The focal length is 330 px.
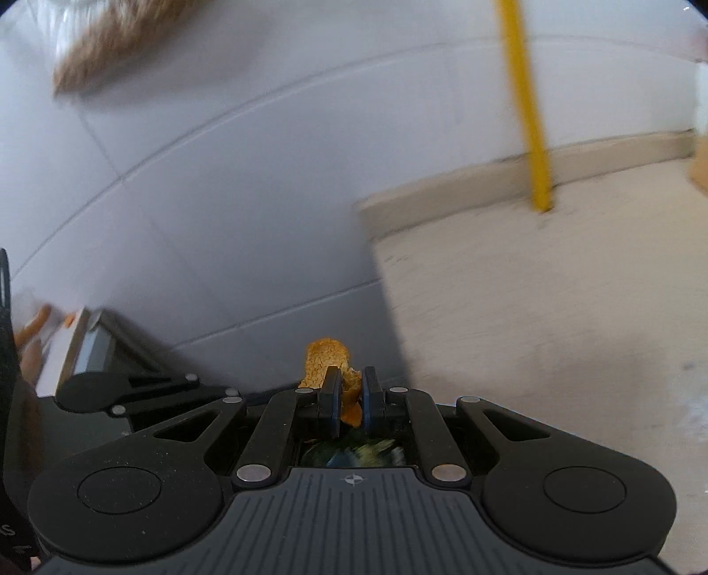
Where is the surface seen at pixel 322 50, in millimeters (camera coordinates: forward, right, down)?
(199, -26, -194)

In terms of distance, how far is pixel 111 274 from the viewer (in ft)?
1.017

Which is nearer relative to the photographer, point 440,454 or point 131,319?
point 440,454

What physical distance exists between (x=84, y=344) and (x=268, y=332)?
25.7 cm

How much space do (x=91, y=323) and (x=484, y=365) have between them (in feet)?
1.471

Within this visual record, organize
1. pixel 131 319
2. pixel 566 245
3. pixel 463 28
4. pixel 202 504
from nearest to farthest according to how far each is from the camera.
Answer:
pixel 202 504 < pixel 463 28 < pixel 566 245 < pixel 131 319

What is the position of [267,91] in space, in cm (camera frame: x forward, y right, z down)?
(21.7, -7.1, -16.8)

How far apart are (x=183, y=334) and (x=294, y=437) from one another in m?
0.395

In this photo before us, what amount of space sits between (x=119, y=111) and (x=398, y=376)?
0.535m

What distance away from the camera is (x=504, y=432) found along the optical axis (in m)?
0.075

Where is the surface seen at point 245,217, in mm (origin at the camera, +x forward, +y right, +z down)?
(299, -107, -82)

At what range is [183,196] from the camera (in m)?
0.269

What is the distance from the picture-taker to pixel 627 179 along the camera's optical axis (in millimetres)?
272

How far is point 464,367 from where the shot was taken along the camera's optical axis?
21.0 cm

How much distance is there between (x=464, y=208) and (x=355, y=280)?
0.147m

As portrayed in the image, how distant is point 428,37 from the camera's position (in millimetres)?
197

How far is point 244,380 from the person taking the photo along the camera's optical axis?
502 millimetres

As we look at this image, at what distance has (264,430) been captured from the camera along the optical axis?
2.84 inches

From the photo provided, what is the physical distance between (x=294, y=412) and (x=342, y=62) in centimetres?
25.1

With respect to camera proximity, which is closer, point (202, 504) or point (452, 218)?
point (202, 504)

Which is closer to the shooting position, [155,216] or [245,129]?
[245,129]

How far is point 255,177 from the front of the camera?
0.271 m

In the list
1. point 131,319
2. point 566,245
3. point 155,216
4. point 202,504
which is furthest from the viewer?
point 131,319
